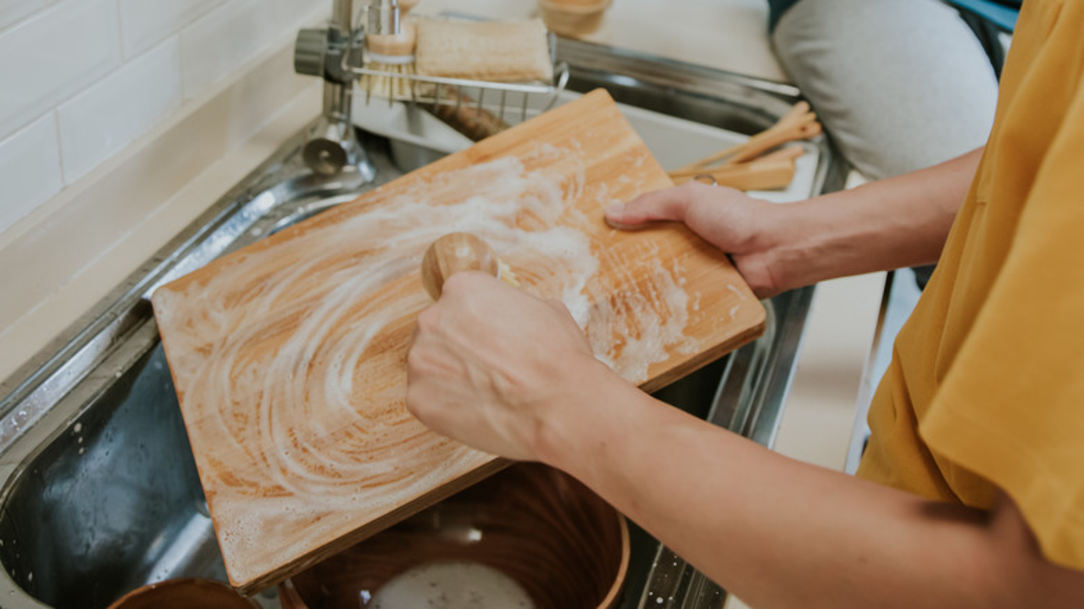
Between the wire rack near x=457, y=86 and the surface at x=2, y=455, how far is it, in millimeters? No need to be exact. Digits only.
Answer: 533
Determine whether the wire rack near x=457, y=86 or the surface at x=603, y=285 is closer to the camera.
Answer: surface at x=603, y=285
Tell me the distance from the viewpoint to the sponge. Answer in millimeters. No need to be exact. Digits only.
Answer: 1259
